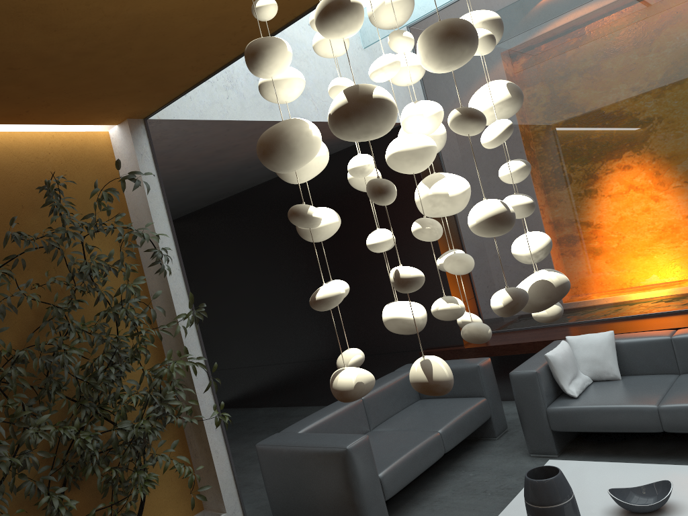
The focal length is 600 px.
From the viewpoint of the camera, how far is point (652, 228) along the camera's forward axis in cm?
530

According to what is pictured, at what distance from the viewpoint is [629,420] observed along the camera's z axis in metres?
3.96

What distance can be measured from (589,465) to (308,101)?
11.5 feet

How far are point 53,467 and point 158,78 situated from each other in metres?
2.24

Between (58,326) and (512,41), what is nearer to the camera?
(58,326)

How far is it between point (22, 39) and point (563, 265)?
16.3 ft

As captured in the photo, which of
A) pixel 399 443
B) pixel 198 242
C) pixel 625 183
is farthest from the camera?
pixel 198 242

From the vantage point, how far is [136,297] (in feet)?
11.8

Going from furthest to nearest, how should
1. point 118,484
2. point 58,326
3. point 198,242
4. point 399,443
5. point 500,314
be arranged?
point 198,242 > point 399,443 > point 118,484 > point 58,326 > point 500,314

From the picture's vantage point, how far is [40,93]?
305cm

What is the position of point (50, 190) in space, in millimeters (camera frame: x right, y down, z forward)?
(-1659, -381, 3362)

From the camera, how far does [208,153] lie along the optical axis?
17.5ft

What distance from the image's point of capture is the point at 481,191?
20.7ft

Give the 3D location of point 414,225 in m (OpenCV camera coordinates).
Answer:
(0.17, -0.08, 1.41)

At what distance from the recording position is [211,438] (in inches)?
151

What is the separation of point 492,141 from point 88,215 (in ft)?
9.15

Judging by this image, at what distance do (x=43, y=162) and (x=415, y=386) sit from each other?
3.19 metres

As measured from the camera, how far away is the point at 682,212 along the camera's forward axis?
202 inches

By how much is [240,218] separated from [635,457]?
18.6 ft

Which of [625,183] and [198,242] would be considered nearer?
[625,183]

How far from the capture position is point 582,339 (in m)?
4.68

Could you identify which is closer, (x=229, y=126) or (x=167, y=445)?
(x=167, y=445)

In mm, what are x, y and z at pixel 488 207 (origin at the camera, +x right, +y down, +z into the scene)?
(299, -105, 1236)
